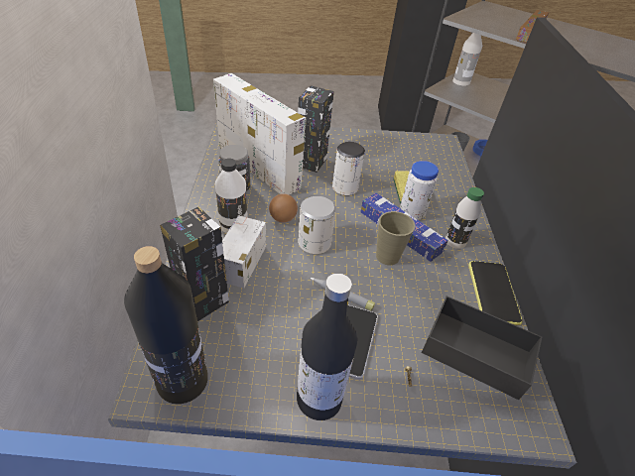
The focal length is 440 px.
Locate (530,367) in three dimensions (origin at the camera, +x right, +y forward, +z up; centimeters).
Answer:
(35.9, 78.5, -22.0)

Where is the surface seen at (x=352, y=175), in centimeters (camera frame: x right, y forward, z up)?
(8.3, 108.1, 15.2)

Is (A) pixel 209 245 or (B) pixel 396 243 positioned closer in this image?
(A) pixel 209 245

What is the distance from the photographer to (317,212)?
35.81 inches

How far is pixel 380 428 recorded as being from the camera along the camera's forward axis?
2.353ft

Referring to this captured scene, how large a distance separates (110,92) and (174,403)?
73.3cm

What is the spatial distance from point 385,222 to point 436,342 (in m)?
0.279

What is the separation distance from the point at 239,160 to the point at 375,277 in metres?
0.413

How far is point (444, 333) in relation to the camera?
2.802 feet

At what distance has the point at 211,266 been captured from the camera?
764mm

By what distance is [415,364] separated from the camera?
80.6cm

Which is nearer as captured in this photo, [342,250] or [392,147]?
[342,250]

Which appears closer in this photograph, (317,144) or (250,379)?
(250,379)

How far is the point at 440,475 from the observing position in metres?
0.396

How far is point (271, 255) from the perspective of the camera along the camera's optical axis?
3.167 ft

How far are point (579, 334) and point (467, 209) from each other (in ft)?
1.031

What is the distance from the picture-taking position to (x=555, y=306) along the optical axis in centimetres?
98.0

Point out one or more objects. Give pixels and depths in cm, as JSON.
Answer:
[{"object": "bottle", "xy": [167, 327], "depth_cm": 56.6}, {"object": "jar", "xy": [419, 188], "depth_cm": 101.0}, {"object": "box", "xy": [316, 125], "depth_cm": 109.6}]
